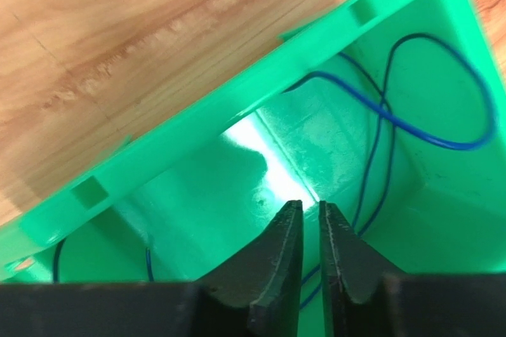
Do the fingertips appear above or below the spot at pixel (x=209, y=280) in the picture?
Above
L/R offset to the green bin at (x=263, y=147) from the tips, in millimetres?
23mm left
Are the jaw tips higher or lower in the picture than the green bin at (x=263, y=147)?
Lower
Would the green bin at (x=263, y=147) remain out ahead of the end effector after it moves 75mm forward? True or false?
False
